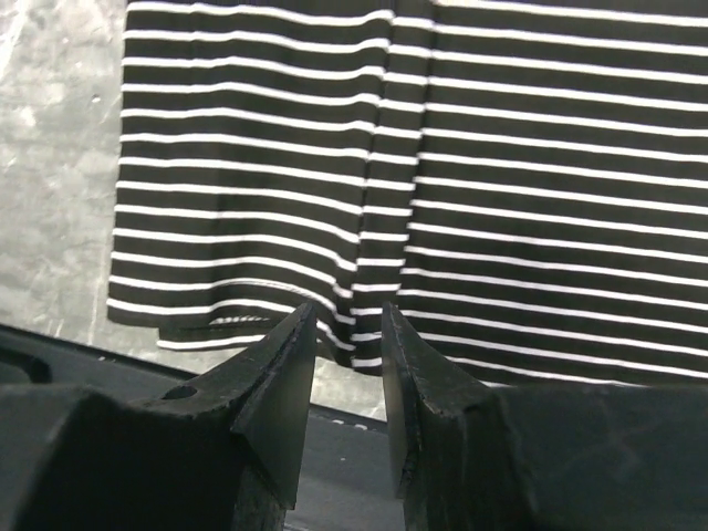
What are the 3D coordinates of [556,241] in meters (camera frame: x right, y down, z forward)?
(0.080, -0.009, 0.179)

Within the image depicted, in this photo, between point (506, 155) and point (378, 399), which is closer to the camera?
point (506, 155)

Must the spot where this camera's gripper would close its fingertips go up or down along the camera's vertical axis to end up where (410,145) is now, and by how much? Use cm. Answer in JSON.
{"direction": "up", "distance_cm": 6.6}

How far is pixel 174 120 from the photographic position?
182mm

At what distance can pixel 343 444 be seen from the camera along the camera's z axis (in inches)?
8.20

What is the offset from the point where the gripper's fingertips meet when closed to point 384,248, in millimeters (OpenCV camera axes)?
(14, -25, 32)

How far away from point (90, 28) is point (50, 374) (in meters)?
0.166

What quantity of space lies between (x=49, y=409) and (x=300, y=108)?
0.530 ft

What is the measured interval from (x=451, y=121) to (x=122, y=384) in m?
0.199

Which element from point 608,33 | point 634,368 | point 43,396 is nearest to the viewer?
point 43,396

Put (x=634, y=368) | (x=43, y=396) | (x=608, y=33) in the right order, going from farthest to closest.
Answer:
(x=634, y=368)
(x=608, y=33)
(x=43, y=396)

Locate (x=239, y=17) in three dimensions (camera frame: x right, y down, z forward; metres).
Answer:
(-0.048, -0.097, 0.169)

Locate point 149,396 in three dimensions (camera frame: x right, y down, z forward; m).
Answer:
(-0.106, 0.066, 0.214)

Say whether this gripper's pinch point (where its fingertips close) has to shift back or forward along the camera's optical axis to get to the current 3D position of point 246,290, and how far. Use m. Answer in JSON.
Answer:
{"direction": "forward", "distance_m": 0.045}

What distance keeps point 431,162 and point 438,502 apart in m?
0.140

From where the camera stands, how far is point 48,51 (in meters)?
0.186

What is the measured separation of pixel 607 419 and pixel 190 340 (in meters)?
0.186

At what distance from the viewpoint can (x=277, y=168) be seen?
0.182 m

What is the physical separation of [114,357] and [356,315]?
127 mm

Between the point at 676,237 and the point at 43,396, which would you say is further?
the point at 676,237

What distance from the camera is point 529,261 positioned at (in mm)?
182

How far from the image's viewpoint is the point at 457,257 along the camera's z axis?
18.4cm

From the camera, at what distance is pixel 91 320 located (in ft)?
0.693

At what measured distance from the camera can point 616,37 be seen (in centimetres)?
16.1

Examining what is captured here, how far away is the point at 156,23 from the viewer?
0.175 meters

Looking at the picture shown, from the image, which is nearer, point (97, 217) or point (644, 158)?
point (644, 158)

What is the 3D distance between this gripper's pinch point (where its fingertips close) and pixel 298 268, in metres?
0.052
